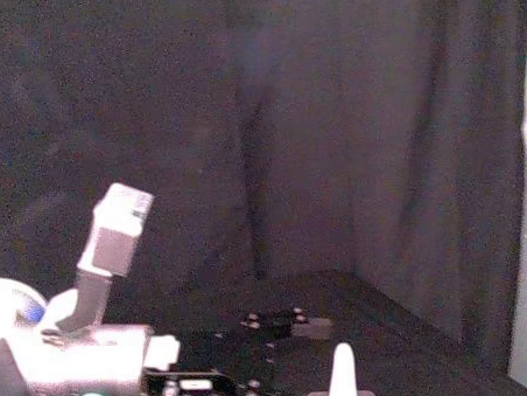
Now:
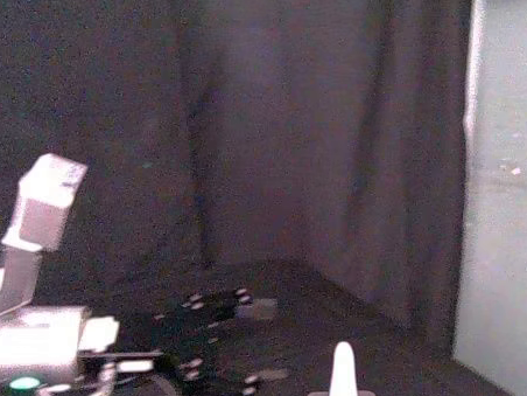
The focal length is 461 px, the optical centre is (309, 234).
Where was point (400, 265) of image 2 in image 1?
[453, 276]
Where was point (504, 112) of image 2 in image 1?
out of view
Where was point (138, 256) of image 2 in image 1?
[193, 265]
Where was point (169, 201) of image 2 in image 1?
[223, 212]
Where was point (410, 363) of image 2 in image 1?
[467, 383]
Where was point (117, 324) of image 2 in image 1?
[178, 343]
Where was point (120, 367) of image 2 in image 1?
[181, 385]
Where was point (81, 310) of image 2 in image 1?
[144, 328]
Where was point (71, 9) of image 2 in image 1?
[133, 31]
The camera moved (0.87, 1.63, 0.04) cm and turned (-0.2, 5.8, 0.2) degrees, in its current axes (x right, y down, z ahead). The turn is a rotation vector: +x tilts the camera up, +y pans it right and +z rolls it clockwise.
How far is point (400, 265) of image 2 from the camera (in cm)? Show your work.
Same point in image 1: (453, 276)
Lens distortion: small
With the camera's turn undone = (453, 276) rotated by (0.2, -5.8, -0.2) degrees = (403, 273)
Disparity in y = 273 − 265 = 8 px, too small to triangulate
Depth by eye ≈ 91.8 cm
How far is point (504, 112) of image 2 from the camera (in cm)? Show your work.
Same point in image 1: out of view, so can't triangulate
Depth by eye ≈ 78.1 cm
